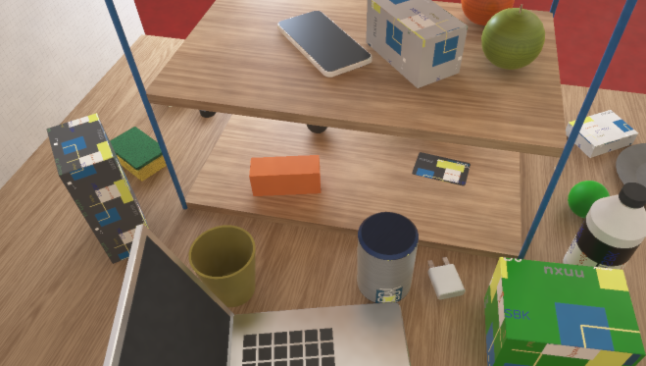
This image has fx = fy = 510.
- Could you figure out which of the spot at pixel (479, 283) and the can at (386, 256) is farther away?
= spot at pixel (479, 283)
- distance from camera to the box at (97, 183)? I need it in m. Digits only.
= 0.635
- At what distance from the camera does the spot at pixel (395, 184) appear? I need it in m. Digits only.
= 0.798
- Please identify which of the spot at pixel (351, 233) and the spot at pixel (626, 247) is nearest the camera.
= spot at pixel (626, 247)
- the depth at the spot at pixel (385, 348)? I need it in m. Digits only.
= 0.612
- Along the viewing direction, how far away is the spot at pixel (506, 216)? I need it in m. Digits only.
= 0.745
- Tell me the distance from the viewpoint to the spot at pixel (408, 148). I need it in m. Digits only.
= 0.855
